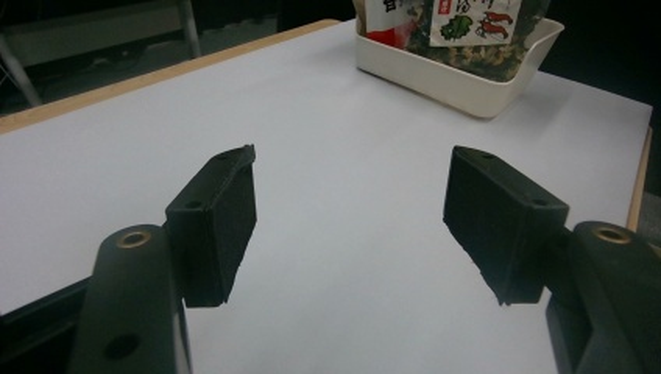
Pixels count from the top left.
Could you tell me how far apart point (340, 147) and point (382, 81) really are? (Unit: mm) Return JSON.

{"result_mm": 178}

Along the viewing direction, how far away is point (340, 147)? (Unit: mm) Return JSON.

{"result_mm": 351}

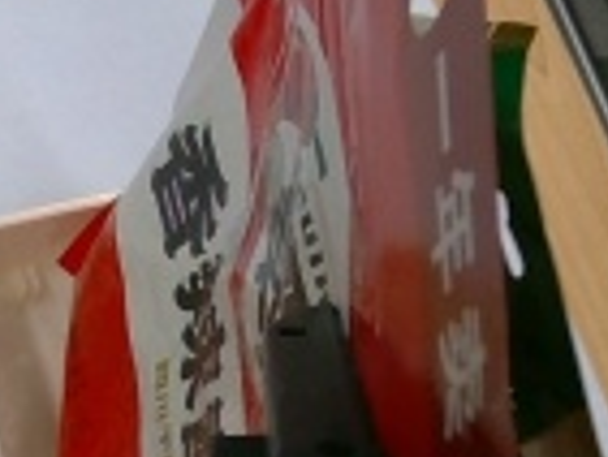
Could you tell me how far apart point (420, 416) and point (605, 303) really are? (Unit: mm) Return JSON.

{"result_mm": 346}

Along the viewing direction, how far away is point (23, 420)? (Unit: mm) Return JSON.

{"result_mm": 277}

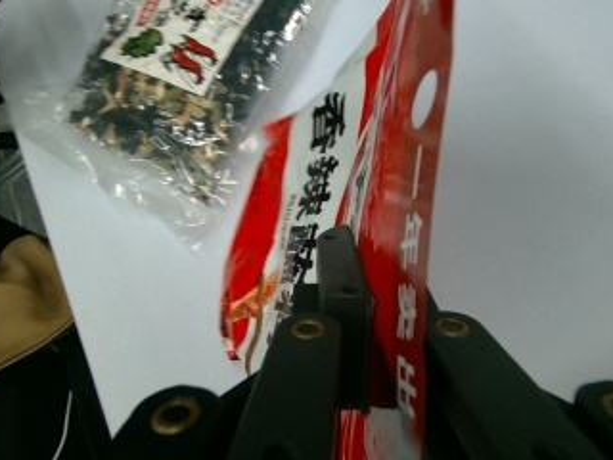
Could you tell me how far apart point (349, 253) and point (138, 244) really are? (Unit: mm) Return JSON.

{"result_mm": 230}

Along the viewing direction, how far away is point (158, 106)? (Unit: mm) Return JSON.

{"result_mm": 280}

